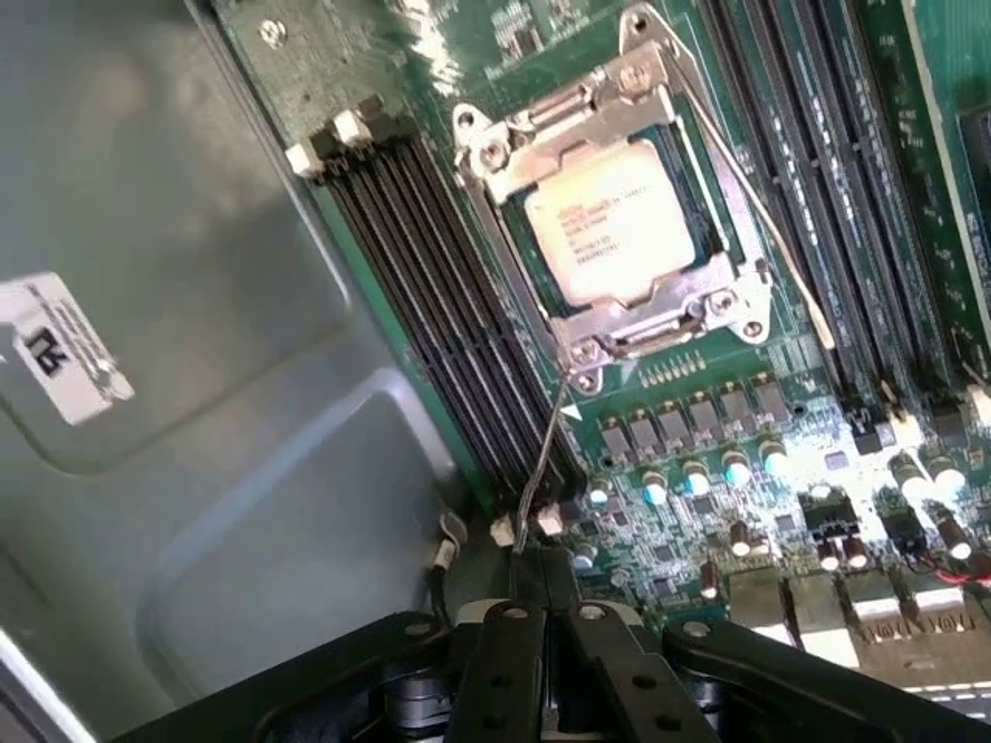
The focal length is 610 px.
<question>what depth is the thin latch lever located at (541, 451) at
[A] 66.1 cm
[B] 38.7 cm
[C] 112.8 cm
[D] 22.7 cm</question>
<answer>[D]</answer>
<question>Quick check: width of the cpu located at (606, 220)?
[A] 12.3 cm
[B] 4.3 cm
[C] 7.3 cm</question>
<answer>[B]</answer>
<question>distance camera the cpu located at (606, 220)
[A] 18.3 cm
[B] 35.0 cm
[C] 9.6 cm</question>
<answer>[A]</answer>
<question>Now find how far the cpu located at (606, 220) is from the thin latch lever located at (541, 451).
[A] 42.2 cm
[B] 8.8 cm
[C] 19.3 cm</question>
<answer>[B]</answer>
